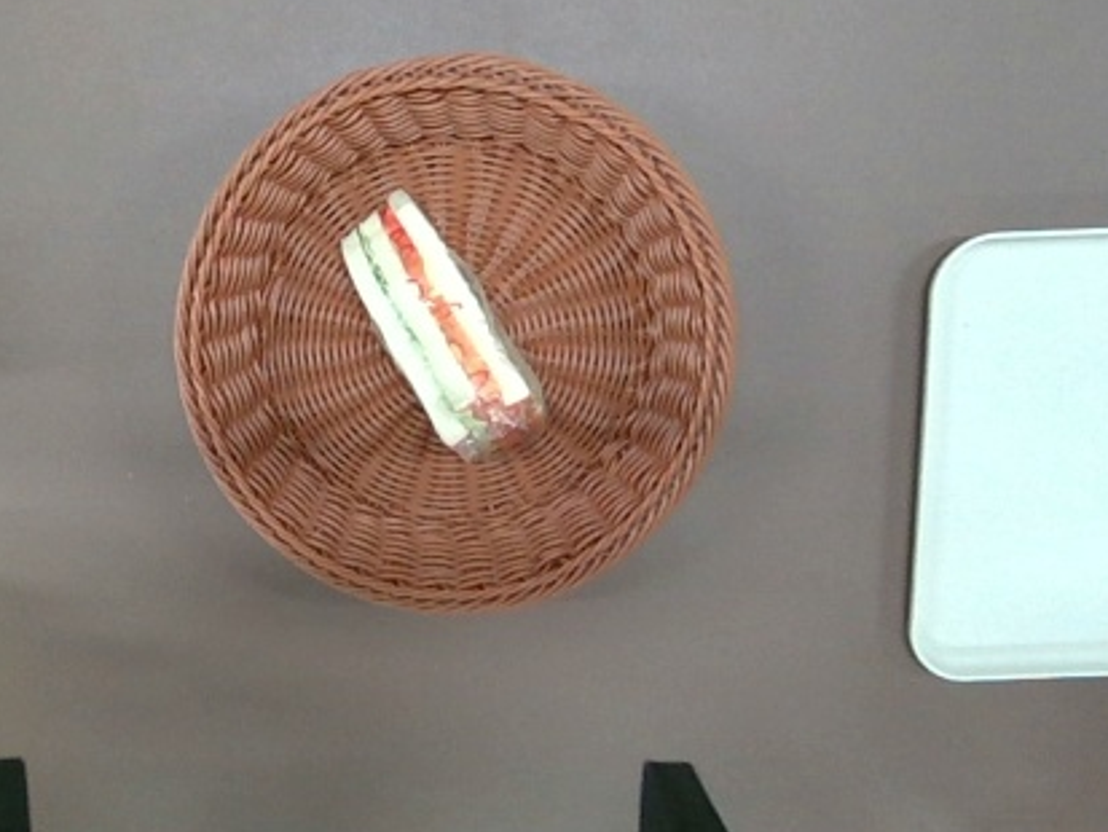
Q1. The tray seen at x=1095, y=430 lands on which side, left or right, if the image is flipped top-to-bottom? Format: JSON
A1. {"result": "right"}

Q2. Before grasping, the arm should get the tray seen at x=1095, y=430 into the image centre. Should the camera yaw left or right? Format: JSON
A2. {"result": "right"}

